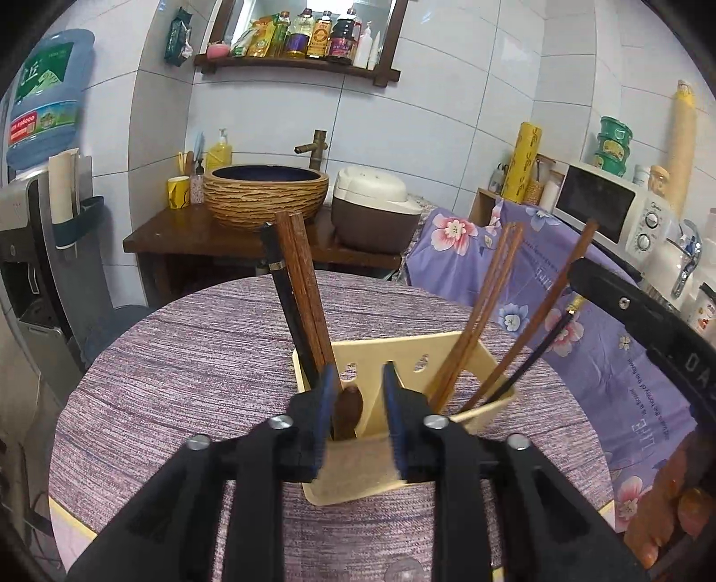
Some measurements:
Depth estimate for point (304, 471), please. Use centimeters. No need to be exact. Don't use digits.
Six centimetres.
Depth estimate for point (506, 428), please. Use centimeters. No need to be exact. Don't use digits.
Thirty-one centimetres.
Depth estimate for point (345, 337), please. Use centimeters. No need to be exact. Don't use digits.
Forty-one centimetres.
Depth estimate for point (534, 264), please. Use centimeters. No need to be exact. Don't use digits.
Eighty-one centimetres.
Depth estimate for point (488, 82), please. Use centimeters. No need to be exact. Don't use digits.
Eighty-three centimetres.
